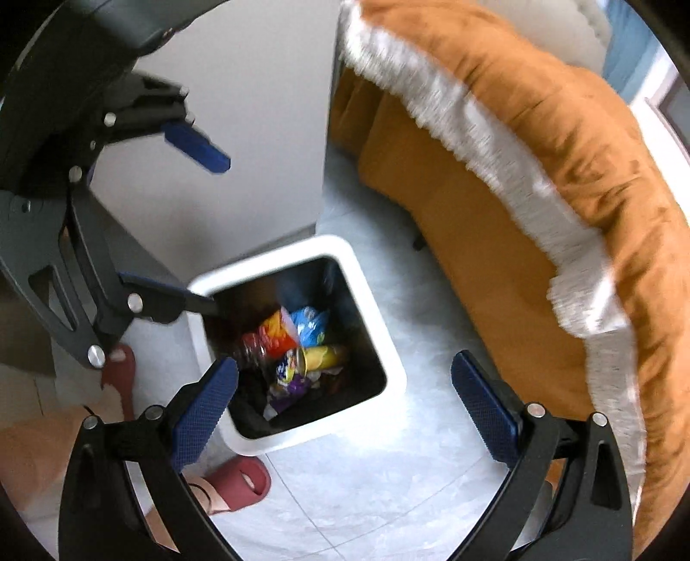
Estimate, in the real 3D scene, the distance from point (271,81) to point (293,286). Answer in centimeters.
~27.5 centimeters
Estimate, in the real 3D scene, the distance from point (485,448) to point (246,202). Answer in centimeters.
~75.2 centimeters
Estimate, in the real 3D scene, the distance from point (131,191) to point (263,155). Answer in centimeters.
~18.8 centimeters
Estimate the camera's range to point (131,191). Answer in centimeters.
~23.8 centimeters
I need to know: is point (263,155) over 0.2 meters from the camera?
Yes
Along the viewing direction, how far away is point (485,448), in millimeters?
~495 millimeters
